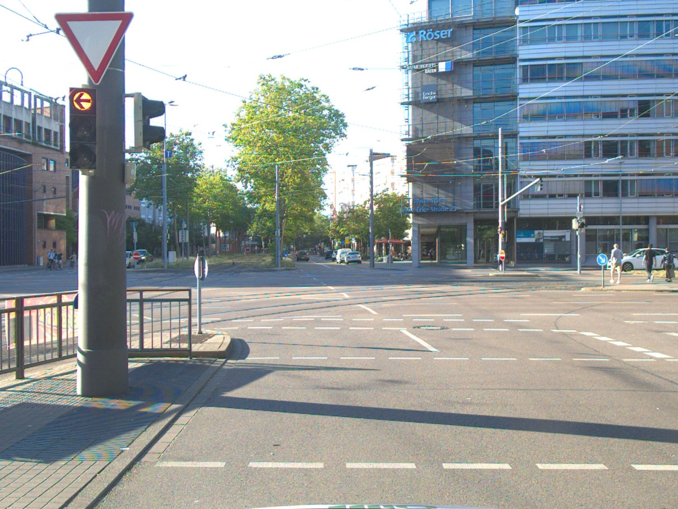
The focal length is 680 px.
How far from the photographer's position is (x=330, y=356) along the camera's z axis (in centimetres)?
1026

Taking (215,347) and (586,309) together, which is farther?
(586,309)

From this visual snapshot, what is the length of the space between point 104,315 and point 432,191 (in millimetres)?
58235

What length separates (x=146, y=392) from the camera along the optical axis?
7495 millimetres

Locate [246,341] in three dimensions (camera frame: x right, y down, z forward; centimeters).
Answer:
(-159, 143, 1182)

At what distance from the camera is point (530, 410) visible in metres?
6.79

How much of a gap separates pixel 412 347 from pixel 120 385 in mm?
5171

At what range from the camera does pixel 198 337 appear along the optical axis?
37.9 feet

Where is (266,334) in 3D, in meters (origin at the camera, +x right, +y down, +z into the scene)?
(-1.37, 1.45, 13.03)

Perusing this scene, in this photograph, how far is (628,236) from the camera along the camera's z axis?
64.6 meters

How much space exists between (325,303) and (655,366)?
487 inches

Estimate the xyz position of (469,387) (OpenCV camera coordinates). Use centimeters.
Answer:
(152, 147, 793)

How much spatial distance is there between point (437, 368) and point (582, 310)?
395 inches

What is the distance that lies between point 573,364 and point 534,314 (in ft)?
24.3

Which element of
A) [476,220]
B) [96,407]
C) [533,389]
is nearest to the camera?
[96,407]

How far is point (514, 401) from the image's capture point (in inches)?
278

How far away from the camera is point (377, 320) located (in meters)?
15.7

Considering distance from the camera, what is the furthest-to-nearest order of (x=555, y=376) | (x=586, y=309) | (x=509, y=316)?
1. (x=586, y=309)
2. (x=509, y=316)
3. (x=555, y=376)

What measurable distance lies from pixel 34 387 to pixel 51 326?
47.1 inches

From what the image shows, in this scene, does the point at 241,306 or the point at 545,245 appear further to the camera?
the point at 545,245

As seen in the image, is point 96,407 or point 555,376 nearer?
point 96,407

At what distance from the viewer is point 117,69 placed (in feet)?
24.4

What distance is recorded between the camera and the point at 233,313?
710 inches
